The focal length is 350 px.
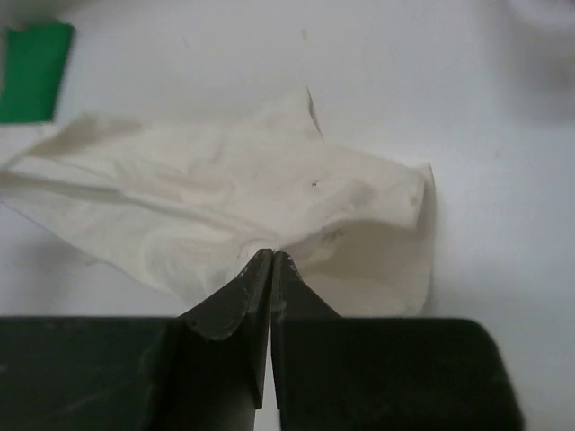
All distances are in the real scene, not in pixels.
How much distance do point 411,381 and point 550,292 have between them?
0.32m

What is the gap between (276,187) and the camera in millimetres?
387

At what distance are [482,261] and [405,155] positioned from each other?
0.401ft

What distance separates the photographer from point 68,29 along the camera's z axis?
67.2cm

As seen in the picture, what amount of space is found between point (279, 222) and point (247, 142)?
0.13 metres

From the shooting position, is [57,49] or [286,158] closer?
[286,158]

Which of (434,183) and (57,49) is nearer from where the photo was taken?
(434,183)

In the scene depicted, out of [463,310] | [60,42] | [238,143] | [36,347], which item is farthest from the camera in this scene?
[60,42]

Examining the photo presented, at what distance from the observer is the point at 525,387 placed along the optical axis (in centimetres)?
28.1

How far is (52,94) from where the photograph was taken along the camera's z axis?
670 millimetres

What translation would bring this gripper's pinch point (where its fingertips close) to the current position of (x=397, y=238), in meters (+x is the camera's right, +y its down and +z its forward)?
(0.110, 0.000, 0.183)

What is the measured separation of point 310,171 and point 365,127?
0.244 ft

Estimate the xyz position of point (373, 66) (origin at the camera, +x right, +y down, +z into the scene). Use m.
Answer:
(0.093, -0.167, 0.379)

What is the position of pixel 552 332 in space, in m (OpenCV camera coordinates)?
(0.211, 0.089, 0.278)

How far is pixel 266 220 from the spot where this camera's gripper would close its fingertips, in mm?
218

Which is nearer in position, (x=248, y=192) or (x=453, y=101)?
(x=453, y=101)

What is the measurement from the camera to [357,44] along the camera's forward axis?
1.284 ft

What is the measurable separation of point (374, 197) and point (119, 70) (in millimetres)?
501

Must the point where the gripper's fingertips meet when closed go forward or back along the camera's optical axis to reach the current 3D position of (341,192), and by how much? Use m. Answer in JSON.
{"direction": "forward", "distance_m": 0.198}

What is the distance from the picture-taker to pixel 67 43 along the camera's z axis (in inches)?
26.48

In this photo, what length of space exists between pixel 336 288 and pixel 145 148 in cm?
29.6

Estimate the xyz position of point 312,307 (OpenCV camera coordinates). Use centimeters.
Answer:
(0.6, 2.1, 8.6)

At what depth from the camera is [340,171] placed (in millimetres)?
371

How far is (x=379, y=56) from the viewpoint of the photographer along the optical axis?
1.239ft

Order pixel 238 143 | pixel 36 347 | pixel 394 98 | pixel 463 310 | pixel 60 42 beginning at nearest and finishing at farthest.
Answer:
pixel 36 347 → pixel 463 310 → pixel 394 98 → pixel 238 143 → pixel 60 42

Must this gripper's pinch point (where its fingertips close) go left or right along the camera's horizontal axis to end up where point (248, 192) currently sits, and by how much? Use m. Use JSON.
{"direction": "left", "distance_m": 0.038}

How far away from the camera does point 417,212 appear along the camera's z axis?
0.32 metres
